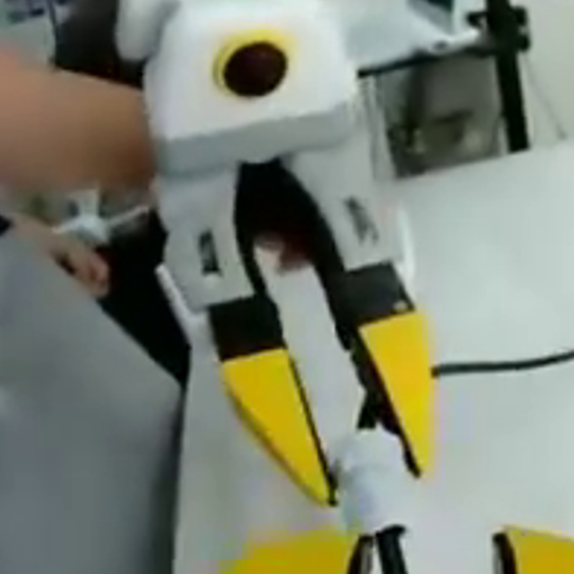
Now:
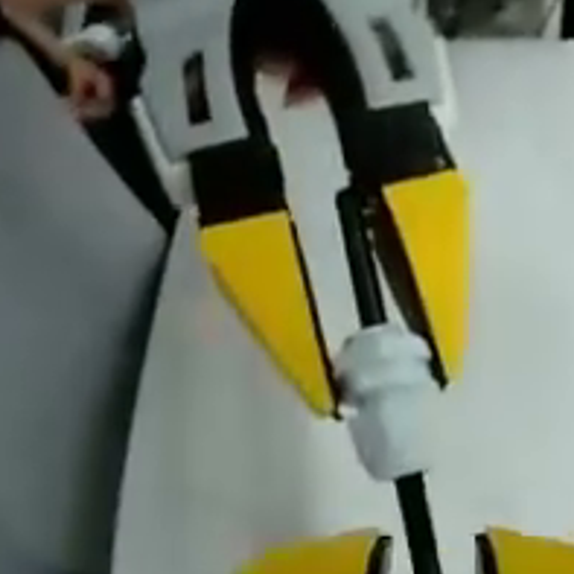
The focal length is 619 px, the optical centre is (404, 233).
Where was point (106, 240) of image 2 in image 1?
[131, 396]
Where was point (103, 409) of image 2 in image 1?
[145, 540]
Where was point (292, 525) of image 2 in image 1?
out of view
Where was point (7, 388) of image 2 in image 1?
[59, 525]
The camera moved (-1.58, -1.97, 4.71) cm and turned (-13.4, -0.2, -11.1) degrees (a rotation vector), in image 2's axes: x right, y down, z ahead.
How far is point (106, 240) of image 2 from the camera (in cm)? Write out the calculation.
Match in image 1: (131, 396)
Lens distortion: too large to triangulate
Estimated depth: about 32.5 cm
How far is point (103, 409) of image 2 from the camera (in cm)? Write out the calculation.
Match in image 1: (145, 540)
Lens distortion: too large to triangulate
Estimated depth: about 27.3 cm
